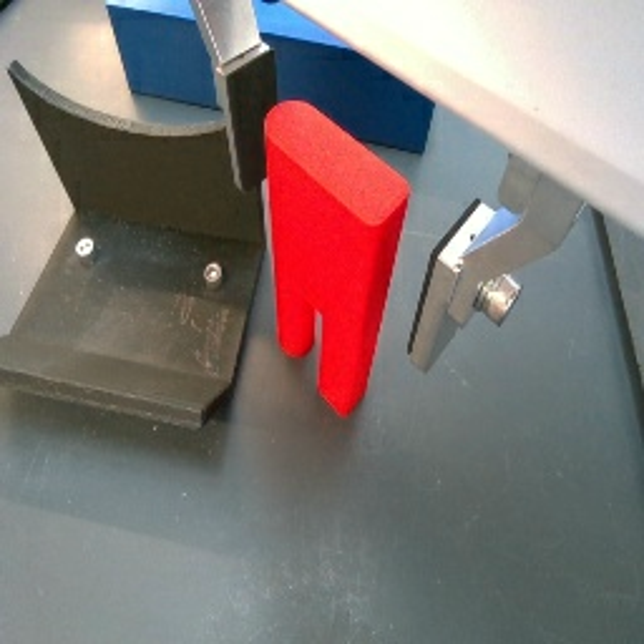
How far is pixel (514, 599) from pixel (270, 396), in mm? Return JSON. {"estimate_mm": 127}
So how far away from us is pixel (592, 622) in this picture, in mm? Return JSON. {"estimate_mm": 161}
Along the viewing direction, how far away is pixel (376, 584), in mm? Return JSON. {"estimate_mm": 164}
Let me know the depth of pixel (270, 396). In mm, please. Return JSON. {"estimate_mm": 199}
Kindly provide the distance between pixel (18, 189) and pixel (91, 122). In mm, please. Return JSON. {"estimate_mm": 103}
How much is the distance from pixel (267, 330) to pixel (592, 622), in mm? Return JSON. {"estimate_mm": 175}
the depth at pixel (514, 599), in mm? Return JSON. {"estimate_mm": 163}
